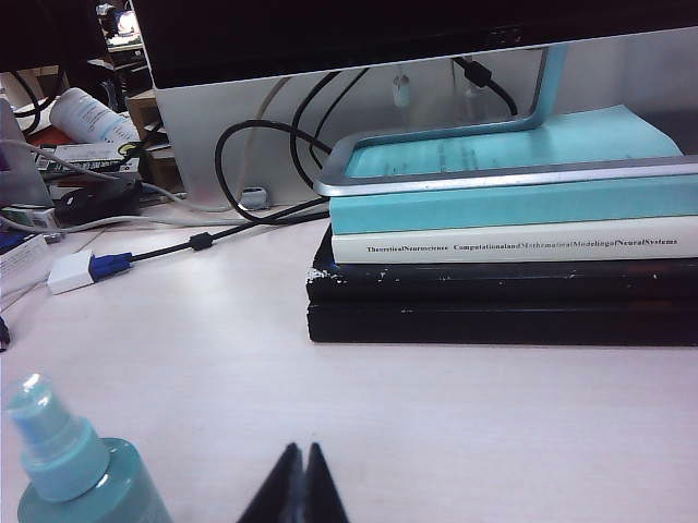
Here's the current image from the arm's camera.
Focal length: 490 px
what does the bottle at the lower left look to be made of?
tinted, see-through plastic
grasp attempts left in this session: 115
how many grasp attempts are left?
There are 115 grasp attempts left in this session.
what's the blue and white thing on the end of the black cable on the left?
It looks like a blue video cable plug connected to a white adapter.
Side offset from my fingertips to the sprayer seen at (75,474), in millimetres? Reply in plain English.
I'd say 90mm left.
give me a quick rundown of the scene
It's a pale desktop with a stack of books and black items on the right, under a monitor on a metal stand. Cables run across the back and left, with clutter behind them. A spray bottle sits at the lower left, and dark gripper tips show at the bottom edge.
